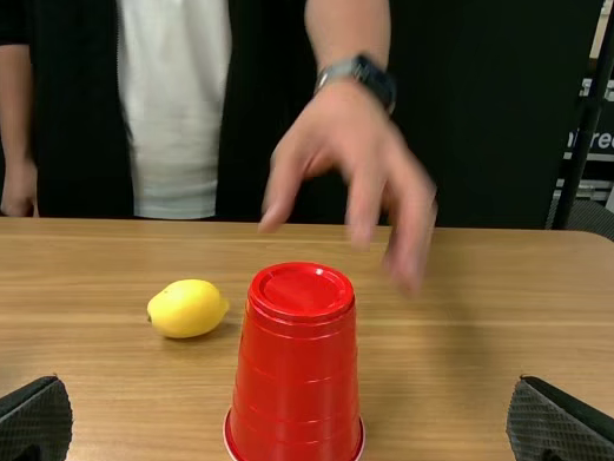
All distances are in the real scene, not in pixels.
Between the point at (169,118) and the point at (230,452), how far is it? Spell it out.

Four hundred eighty-three millimetres

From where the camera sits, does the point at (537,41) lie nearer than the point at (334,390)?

Nope

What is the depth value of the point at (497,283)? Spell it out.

Five hundred twenty millimetres

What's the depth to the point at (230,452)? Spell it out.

Two hundred ninety-six millimetres

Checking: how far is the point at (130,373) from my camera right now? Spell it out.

Three hundred fifty-seven millimetres

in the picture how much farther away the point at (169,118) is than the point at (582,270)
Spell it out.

Eighty-four millimetres

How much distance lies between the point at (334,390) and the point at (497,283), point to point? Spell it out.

Three hundred twenty-three millimetres

